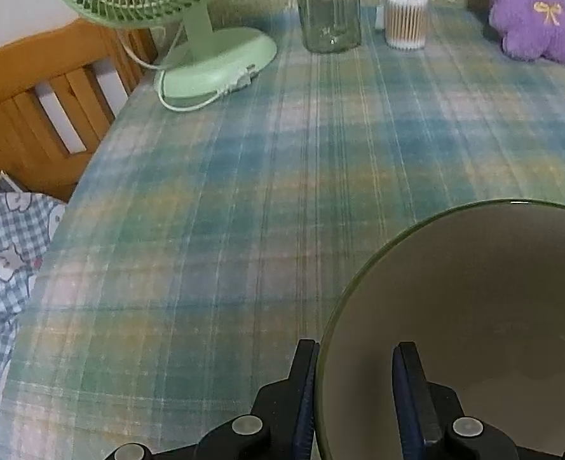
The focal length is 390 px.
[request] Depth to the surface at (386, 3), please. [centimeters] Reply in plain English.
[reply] The depth is 42.0 centimeters.
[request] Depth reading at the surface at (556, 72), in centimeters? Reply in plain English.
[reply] Close to 38.1 centimeters.
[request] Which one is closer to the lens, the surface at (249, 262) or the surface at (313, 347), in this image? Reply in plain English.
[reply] It looks like the surface at (313, 347) is nearer.
